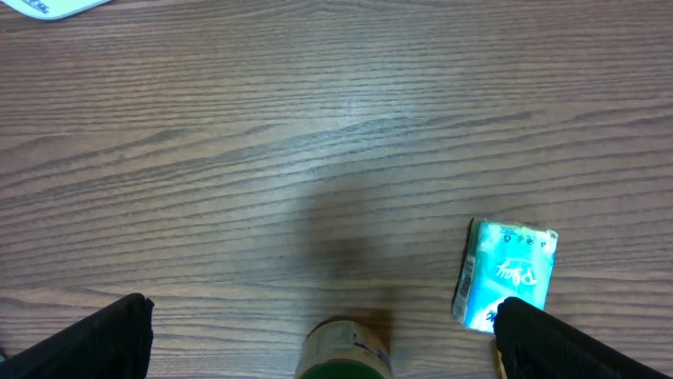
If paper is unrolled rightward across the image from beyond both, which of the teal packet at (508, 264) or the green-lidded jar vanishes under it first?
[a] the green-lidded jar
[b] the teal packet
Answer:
a
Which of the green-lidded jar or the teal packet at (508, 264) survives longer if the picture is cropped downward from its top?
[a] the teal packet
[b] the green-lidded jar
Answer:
b
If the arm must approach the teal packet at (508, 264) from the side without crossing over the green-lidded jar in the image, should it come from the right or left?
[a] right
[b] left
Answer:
a
